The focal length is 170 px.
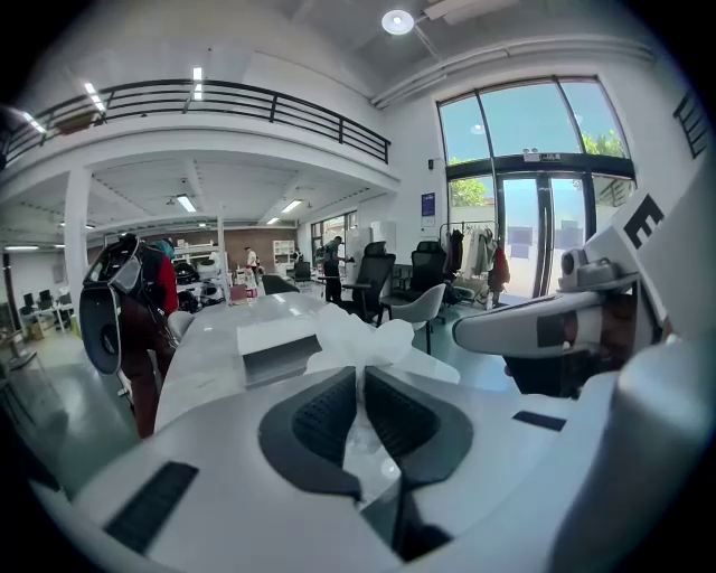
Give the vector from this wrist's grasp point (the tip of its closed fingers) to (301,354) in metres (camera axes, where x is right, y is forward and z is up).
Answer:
(-0.161, 0.315, -0.131)

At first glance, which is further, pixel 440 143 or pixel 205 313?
pixel 440 143

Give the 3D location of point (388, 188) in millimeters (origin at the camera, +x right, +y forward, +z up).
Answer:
(648, 3267, 2075)

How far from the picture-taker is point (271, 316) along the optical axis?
2.369ft

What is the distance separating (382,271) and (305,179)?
294.1cm

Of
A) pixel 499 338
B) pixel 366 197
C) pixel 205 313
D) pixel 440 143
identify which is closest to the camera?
pixel 499 338

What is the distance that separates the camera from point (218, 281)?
1763 millimetres

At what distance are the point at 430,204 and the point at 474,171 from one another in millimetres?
1077

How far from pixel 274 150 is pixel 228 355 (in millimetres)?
2535

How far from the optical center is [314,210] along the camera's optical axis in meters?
5.256

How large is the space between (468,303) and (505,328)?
3.449 metres

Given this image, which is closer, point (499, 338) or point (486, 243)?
point (499, 338)

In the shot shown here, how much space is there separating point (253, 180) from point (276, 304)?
3.415 m

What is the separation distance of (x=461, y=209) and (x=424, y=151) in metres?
1.437

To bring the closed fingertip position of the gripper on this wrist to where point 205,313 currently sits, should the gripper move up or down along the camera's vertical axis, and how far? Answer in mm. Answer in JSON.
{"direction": "down", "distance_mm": 94}

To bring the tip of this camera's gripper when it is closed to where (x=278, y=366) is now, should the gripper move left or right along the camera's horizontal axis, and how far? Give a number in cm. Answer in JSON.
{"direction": "left", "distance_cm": 21.2}

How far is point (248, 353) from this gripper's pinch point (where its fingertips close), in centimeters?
35.0

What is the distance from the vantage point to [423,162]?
287.8 cm

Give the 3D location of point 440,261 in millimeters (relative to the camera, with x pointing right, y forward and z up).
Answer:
(1177, 2272, 356)

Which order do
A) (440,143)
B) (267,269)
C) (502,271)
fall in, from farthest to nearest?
(267,269) → (440,143) → (502,271)

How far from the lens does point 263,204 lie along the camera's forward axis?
4166mm

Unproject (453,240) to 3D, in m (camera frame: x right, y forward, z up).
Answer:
(1.650, 2.643, 0.797)

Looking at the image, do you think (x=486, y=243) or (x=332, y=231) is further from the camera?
(x=332, y=231)

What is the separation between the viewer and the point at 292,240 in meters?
5.331

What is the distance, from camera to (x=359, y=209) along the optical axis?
433.5 cm

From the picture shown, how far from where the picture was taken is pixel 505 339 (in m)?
0.090

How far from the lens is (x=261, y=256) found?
4.944 m
